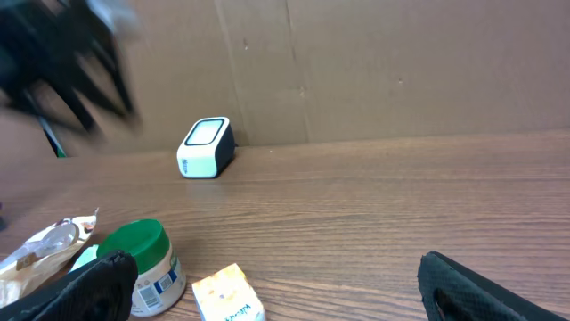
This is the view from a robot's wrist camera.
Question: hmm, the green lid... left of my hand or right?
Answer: left

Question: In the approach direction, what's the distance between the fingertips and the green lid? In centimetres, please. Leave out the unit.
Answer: 16.4

